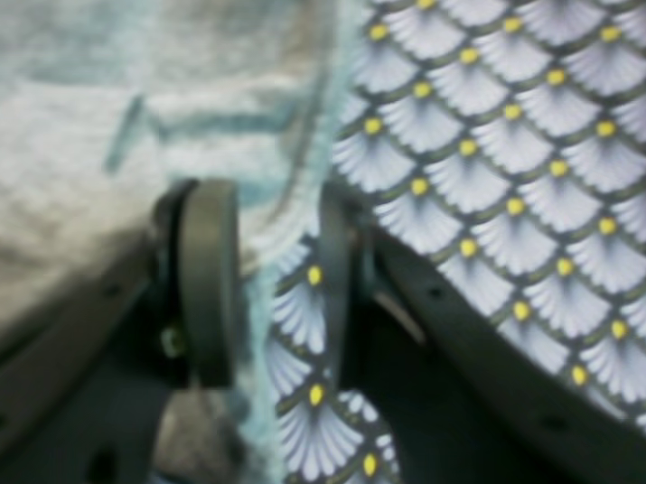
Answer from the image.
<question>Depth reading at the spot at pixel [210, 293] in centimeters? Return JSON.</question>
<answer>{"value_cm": 8.4}</answer>
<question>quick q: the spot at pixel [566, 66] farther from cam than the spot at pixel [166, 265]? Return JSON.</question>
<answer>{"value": true}</answer>
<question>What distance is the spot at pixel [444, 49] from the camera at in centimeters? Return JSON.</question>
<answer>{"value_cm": 20.3}</answer>
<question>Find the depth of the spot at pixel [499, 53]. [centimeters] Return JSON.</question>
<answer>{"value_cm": 20.9}</answer>
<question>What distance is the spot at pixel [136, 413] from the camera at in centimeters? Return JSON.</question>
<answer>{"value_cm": 8.0}</answer>
